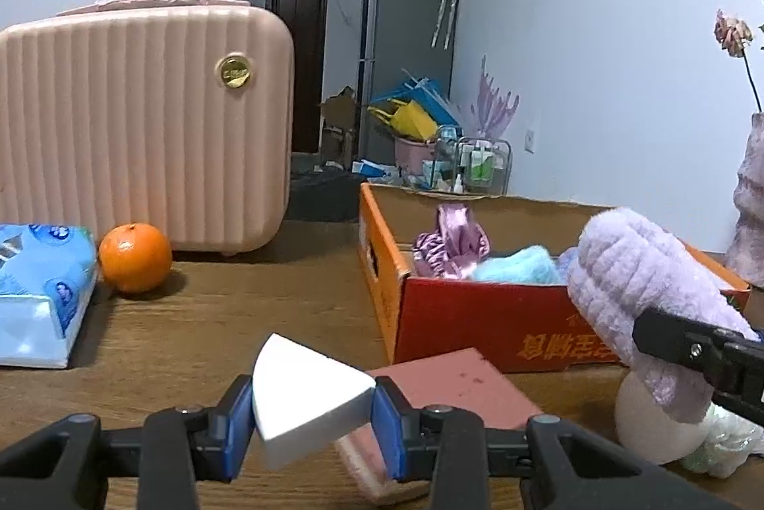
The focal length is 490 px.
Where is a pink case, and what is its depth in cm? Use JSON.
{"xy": [115, 117], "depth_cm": 40.4}
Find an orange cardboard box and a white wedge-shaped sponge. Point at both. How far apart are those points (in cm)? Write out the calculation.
Orange cardboard box: pixel (525, 328), depth ≈ 30.4 cm
White wedge-shaped sponge: pixel (309, 399), depth ≈ 13.9 cm
Difference in the image plane ≈ 14.0 cm
Depth difference = 30.4 − 13.9 = 16.5 cm
Distance = √(difference in the image plane² + depth difference²) = √(14.0² + 16.5²) = 21.6 cm
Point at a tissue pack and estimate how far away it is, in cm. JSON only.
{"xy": [16, 307], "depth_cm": 27.1}
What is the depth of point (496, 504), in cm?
21.5
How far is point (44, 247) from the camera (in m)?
0.33
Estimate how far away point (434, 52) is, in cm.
280.4
